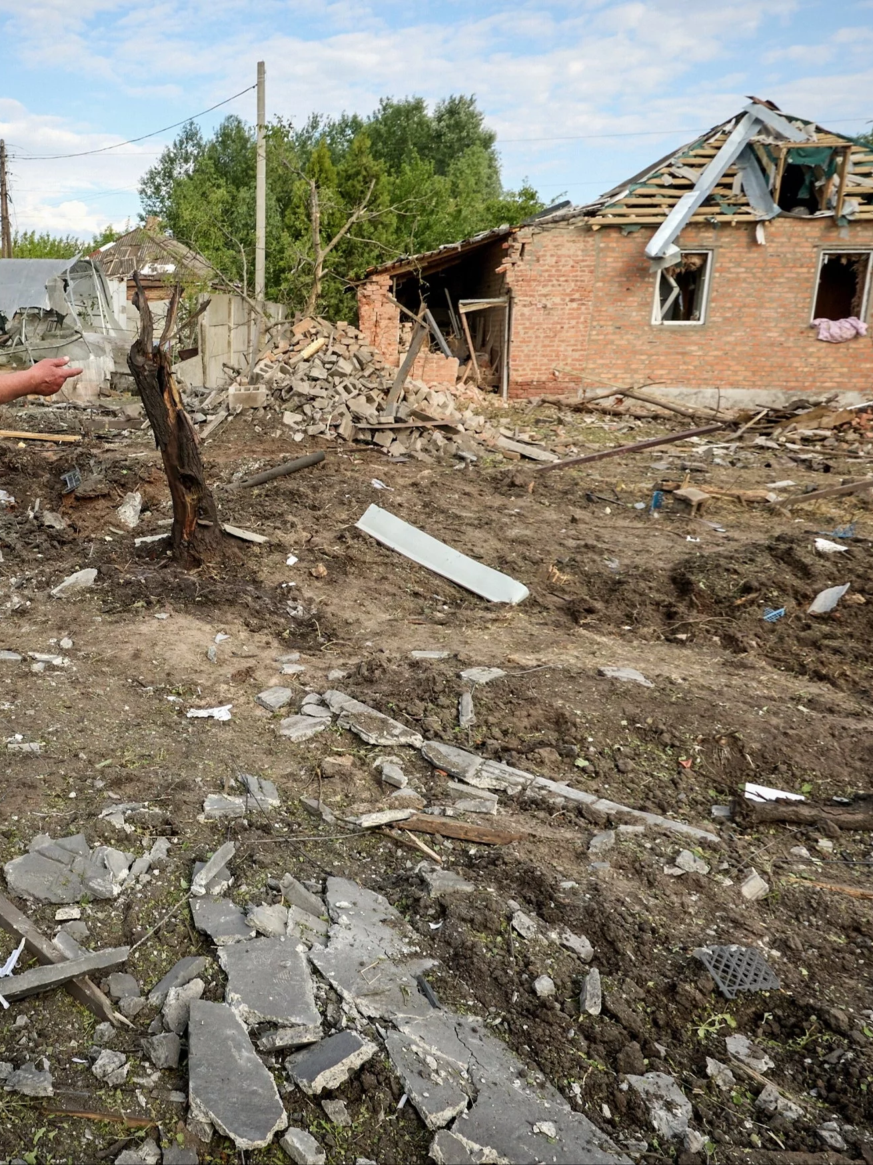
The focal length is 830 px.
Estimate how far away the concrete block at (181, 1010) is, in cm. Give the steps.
Edge pixels: (197, 977), (171, 1032)
Physical span ≈ 15.6 cm
Span in pixels = sqrt((197 - 171)^2 + (1032 - 977)^2) = 61 px
Distance = focal length * physical span / span in pixels = 830 * 15.6 / 61 = 212.3 cm
